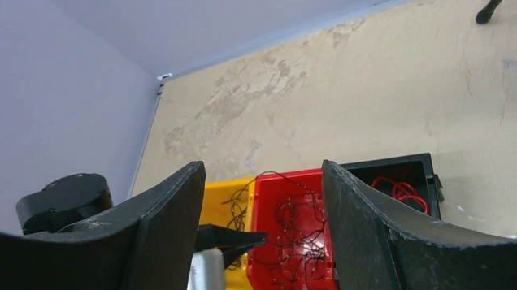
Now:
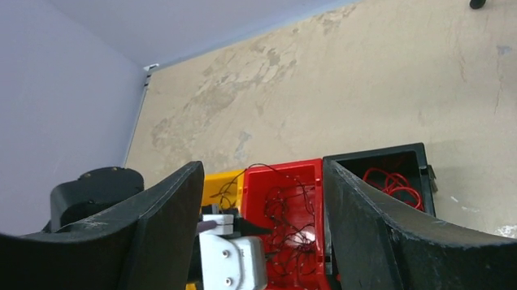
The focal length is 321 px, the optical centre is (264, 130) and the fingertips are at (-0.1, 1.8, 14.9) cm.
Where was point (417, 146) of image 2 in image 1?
[424, 156]
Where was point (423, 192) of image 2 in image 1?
[430, 200]
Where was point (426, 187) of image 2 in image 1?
[432, 195]
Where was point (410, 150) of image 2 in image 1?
[417, 160]
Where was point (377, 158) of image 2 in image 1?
[385, 168]
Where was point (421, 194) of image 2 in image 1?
[428, 203]
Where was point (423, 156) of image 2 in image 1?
[430, 166]
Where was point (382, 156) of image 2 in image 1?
[389, 165]
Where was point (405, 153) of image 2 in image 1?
[412, 162]
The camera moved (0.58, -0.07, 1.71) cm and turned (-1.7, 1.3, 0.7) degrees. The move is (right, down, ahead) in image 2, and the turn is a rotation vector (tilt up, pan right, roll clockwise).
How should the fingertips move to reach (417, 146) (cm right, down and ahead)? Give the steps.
Match in image 1: (424, 156)
Lens distortion: small
Without the rotation = (424, 156) rotated by (1.7, -1.3, -0.7) degrees = (415, 144)
Parallax in x = 415 - 417 = -2 px, too small to triangulate
Depth ~ 35.4 cm
Right of the camera ~ 17.1 cm
Down from the camera ~ 1.9 cm
From the fingertips = (right, down, depth) - fingertips = (17.1, 1.9, 35.4) - (-0.1, 1.8, 14.9) = (17.2, 0.1, 20.5) cm
If I closed now, would that point be between the fingertips? no
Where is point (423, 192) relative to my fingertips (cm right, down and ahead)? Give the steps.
Match in image 1: (430, 200)
Lens distortion: small
Without the rotation = (430, 200) rotated by (1.7, -1.3, -0.7) degrees = (421, 187)
Parallax in y = 187 - 192 = -5 px, too small to triangulate
Depth ~ 33.2 cm
Right of the camera ~ 16.7 cm
Down from the camera ~ 6.5 cm
From the fingertips = (right, down, depth) - fingertips = (16.7, 6.5, 33.2) - (-0.1, 1.8, 14.9) = (16.8, 4.7, 18.3) cm
If I closed now, would that point be between the fingertips? no
